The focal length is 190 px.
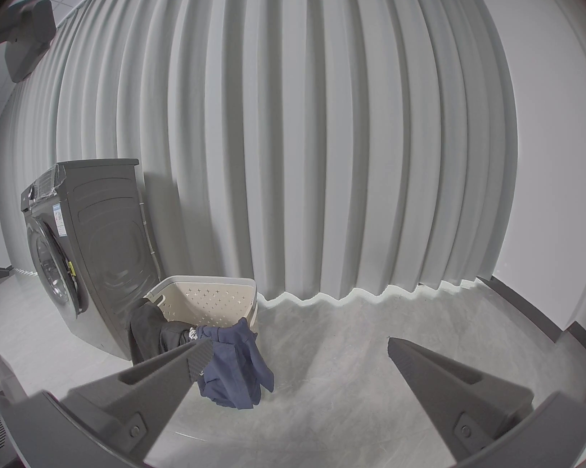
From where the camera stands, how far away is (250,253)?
1.014 m

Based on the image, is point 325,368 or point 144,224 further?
point 144,224

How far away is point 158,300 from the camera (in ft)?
1.839

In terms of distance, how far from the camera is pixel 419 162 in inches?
32.27

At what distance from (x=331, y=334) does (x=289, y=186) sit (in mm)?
728

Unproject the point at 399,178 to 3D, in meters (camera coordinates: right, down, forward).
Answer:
(0.501, -0.268, 0.804)

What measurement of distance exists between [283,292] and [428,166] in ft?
3.471

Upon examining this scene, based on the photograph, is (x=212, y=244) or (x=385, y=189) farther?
(x=212, y=244)

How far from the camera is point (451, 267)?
0.994 meters

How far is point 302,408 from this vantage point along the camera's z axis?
462 mm

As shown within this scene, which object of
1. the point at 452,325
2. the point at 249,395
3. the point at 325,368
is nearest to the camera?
the point at 249,395

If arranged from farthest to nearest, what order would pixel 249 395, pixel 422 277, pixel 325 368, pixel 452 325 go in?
pixel 422 277, pixel 452 325, pixel 325 368, pixel 249 395

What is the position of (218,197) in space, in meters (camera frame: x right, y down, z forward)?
(-0.366, -0.185, 0.889)

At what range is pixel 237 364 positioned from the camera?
392 mm

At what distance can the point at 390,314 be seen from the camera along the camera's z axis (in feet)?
2.896

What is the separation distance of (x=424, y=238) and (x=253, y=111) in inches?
42.14

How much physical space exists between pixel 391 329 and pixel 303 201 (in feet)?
2.468

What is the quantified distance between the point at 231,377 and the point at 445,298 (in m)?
1.267

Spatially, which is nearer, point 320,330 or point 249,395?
point 249,395

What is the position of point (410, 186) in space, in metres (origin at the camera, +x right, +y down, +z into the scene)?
(0.616, -0.257, 0.878)

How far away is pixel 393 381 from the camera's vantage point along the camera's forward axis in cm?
51.8

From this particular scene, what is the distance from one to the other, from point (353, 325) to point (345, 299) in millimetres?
211

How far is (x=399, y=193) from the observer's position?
32.44 inches
